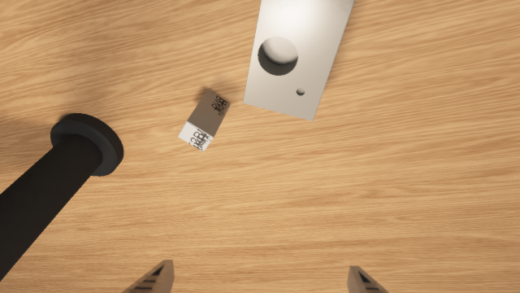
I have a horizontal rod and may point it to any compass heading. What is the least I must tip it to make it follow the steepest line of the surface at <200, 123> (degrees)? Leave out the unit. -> 89
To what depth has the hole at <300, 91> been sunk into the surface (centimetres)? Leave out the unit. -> 0.5
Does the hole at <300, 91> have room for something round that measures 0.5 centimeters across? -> yep
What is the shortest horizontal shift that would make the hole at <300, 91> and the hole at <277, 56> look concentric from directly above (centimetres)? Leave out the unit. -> 3.6
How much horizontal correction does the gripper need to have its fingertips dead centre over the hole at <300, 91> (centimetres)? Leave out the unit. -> 2.5
